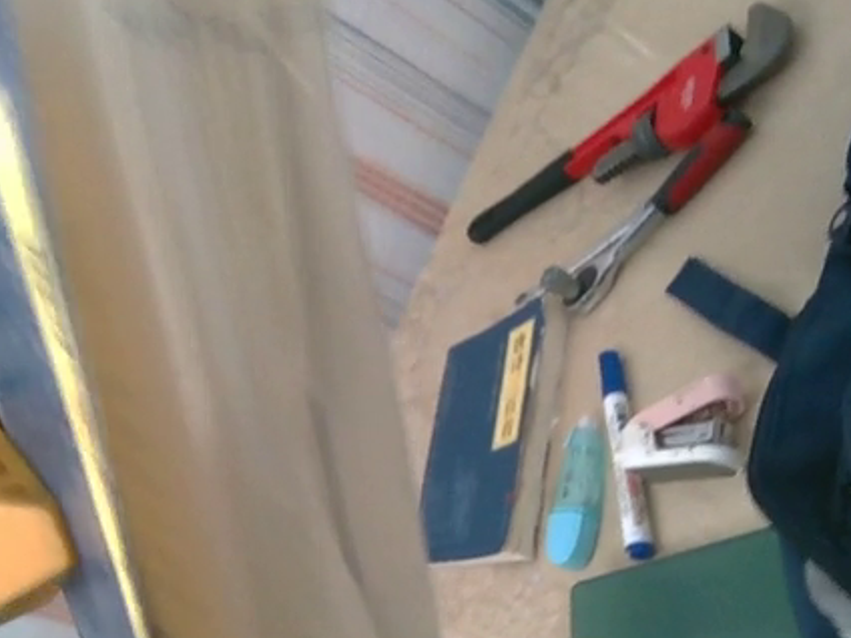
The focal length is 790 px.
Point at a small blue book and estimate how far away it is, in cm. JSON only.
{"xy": [480, 444], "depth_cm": 56.4}
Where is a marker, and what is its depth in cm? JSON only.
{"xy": [615, 454], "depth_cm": 43.1}
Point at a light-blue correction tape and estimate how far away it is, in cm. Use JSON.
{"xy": [575, 494], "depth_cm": 46.0}
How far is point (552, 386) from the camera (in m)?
0.534
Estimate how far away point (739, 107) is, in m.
0.470
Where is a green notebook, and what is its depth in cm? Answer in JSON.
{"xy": [699, 612], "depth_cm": 36.1}
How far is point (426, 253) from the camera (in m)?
0.811
